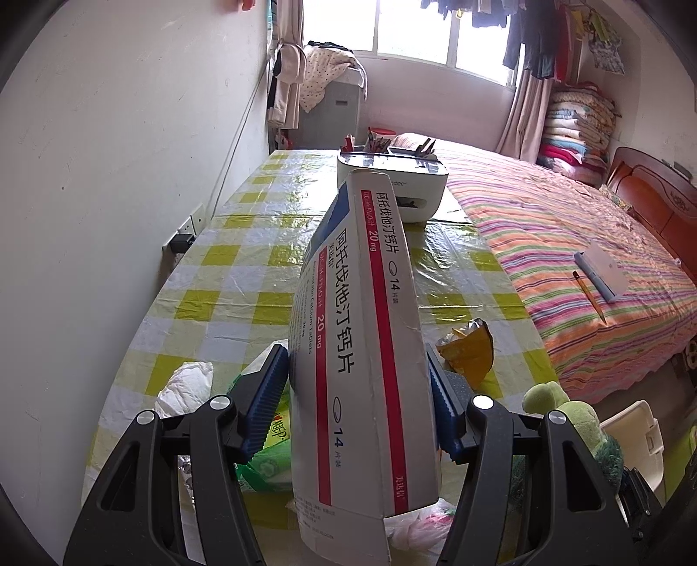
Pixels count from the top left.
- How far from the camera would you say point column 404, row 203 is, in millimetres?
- Maybe 455 millimetres.
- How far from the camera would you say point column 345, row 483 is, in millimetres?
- Maybe 66 millimetres.
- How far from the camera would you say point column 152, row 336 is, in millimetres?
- Maybe 272 millimetres.
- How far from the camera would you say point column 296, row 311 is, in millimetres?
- Maybe 129 millimetres.
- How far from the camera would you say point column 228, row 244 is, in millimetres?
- Maybe 425 millimetres.
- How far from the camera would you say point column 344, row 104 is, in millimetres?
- Maybe 1679 millimetres.
